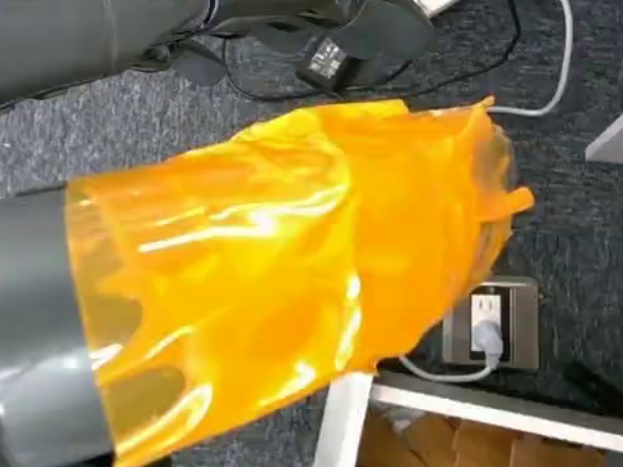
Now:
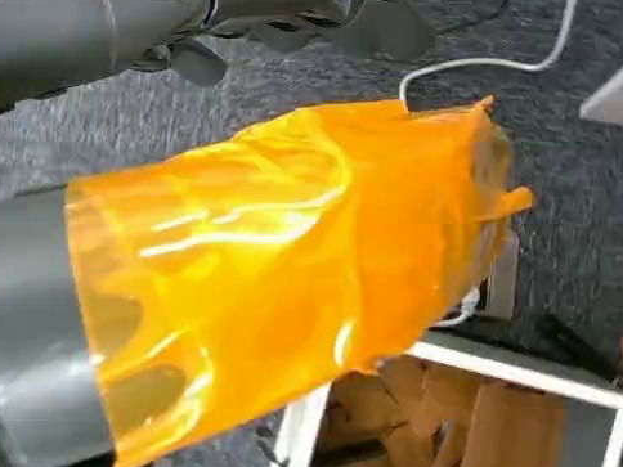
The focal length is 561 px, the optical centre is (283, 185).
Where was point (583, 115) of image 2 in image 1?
[590, 155]
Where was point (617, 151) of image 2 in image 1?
out of view
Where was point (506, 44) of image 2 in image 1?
[506, 91]
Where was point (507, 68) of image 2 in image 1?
[510, 115]
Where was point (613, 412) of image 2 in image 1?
out of view
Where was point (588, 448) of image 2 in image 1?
out of view
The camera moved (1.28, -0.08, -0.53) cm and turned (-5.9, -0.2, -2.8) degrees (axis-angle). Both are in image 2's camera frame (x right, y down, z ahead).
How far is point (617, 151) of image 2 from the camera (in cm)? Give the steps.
In image 1: out of view, so can't triangulate
Depth by eye ≈ 64.5 cm
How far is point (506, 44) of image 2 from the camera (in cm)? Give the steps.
In image 1: (506, 91)
Lens distortion: small
Without the rotation = (506, 91) rotated by (5.9, 0.2, 2.8) degrees = (519, 42)
Disparity in x = 519 - 506 = 13 px
Pixels from centre = 519 - 283 = 236 px
Depth = (focal length · move right - pixels from centre · move ahead) / disparity = (561 · 1.28 - 236 · (-0.53)) / 13 = (718.08 - (-125.08)) / 13 = 843.16 / 13 = 64.9 cm
